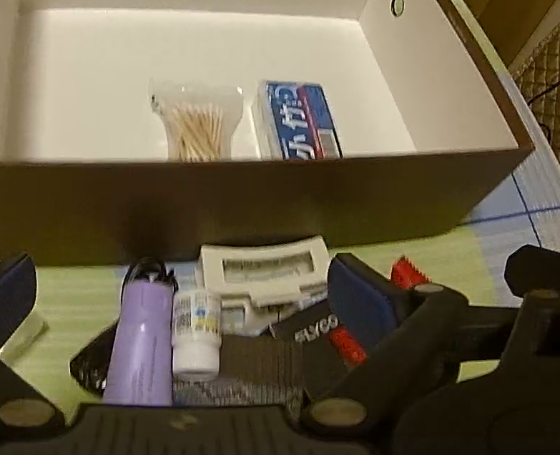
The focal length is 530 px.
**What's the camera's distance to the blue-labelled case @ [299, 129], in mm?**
Approx. 387 mm

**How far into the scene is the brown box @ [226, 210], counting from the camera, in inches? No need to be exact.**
Approx. 12 in

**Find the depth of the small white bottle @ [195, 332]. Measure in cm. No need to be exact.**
Approx. 28 cm

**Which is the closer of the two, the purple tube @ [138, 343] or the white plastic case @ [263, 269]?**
The purple tube

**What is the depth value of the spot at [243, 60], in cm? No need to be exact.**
Approx. 45 cm

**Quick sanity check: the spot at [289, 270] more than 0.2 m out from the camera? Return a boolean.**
True

